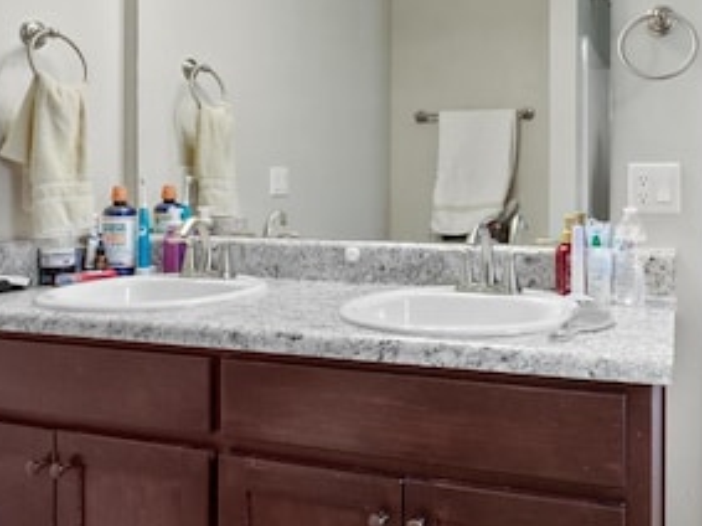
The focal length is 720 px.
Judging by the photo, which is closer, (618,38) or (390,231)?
(618,38)

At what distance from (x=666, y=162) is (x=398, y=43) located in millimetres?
736

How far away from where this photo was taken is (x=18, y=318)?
152 centimetres

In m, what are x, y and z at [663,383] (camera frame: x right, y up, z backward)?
(0.45, -0.17, -0.99)

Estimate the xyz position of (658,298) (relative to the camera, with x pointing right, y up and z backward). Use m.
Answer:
(0.65, -0.08, -1.45)

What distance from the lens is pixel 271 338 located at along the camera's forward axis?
1277 millimetres

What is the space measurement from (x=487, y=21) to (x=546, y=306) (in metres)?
0.73

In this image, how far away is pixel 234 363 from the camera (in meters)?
1.33

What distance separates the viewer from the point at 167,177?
6.89ft

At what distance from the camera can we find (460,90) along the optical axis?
172 cm

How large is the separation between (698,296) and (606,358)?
0.57m

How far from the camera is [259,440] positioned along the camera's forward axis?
132 centimetres

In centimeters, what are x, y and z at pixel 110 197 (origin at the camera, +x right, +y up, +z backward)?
(-64, 19, -211)

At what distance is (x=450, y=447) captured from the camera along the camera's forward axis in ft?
3.78

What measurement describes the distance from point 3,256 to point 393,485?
1.15 meters

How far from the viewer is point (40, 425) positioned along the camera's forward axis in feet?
5.05

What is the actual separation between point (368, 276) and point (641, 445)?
899 millimetres

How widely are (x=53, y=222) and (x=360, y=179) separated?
2.32 feet

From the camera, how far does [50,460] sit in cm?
153

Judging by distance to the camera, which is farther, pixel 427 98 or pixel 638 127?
pixel 427 98

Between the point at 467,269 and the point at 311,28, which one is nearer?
the point at 467,269
